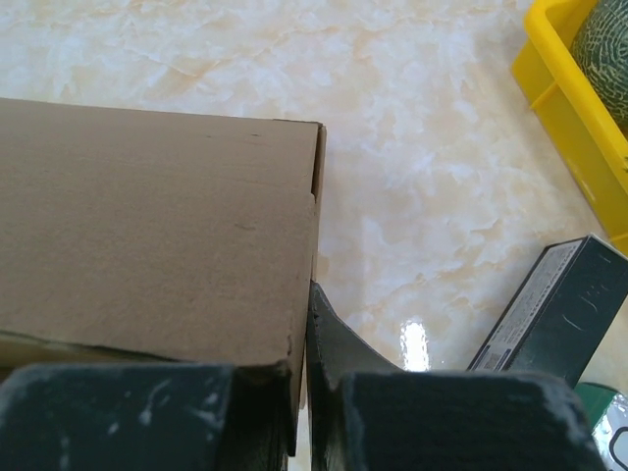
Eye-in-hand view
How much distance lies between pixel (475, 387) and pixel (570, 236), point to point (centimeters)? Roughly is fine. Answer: Pixel (475, 387) and pixel (570, 236) sit about 34 centimetres from each other.
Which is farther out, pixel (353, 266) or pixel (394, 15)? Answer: Between pixel (353, 266) and pixel (394, 15), the more distant from the lens is pixel (394, 15).
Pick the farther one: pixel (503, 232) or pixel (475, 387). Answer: Measured from the camera, the farther of pixel (503, 232) and pixel (475, 387) is pixel (503, 232).
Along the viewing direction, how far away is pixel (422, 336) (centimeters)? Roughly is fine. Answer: The camera depth at pixel (422, 336) is 29 centimetres.
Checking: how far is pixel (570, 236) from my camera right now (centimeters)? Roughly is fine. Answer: Looking through the camera, pixel (570, 236) is about 31 centimetres away.
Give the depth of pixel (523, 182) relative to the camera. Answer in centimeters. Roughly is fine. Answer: The z-distance from the camera to pixel (523, 182) is 32 centimetres.
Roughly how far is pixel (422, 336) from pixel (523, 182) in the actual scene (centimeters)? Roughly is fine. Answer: A straight line from pixel (422, 336) to pixel (523, 182) would be 16 centimetres long.
